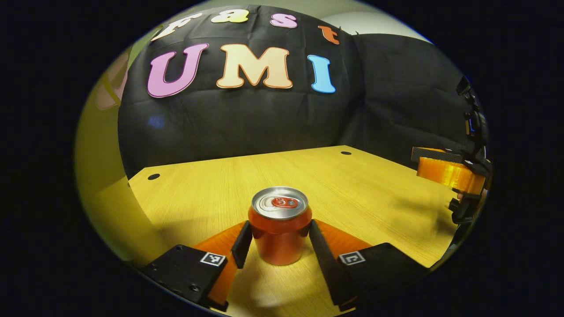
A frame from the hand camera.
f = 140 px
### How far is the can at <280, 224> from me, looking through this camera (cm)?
About 9.6 cm.

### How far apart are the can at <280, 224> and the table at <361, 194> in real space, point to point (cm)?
About 28.5 cm.

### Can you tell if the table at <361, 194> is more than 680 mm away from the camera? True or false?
False.

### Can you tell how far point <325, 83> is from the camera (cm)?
About 63.1 cm.

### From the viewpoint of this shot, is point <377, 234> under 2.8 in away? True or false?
False.

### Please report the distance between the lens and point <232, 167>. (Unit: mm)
About 466 mm.

